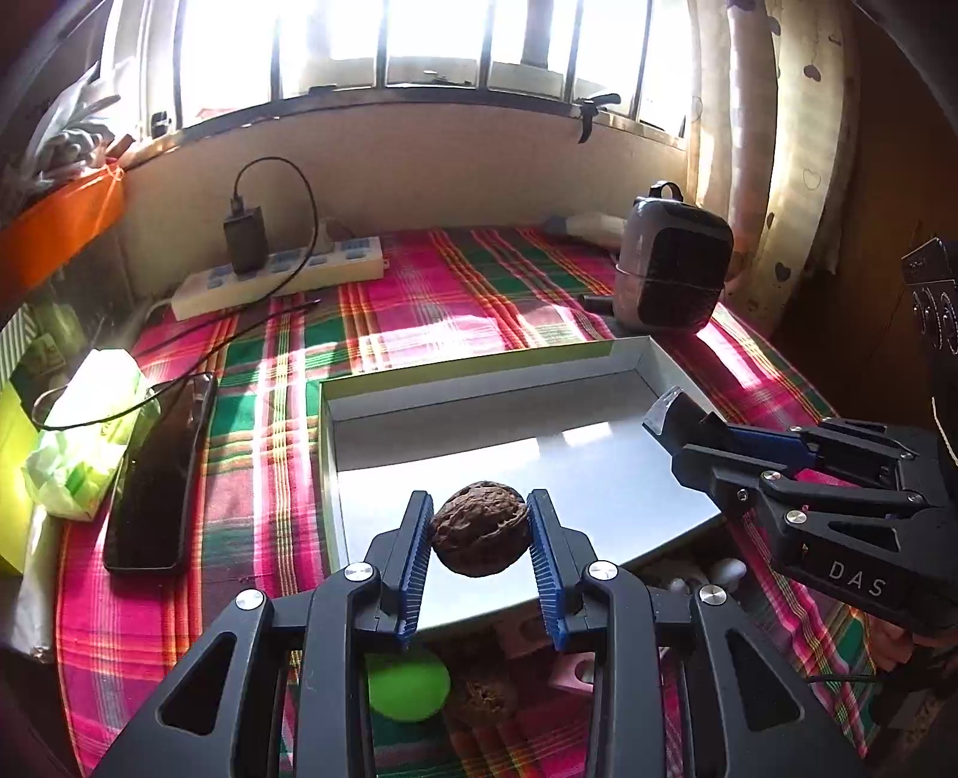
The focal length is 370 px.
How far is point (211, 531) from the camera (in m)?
0.163
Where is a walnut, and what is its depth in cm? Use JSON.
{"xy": [480, 530], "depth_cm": 10.2}
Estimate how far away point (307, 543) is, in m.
0.169
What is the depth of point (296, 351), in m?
0.276
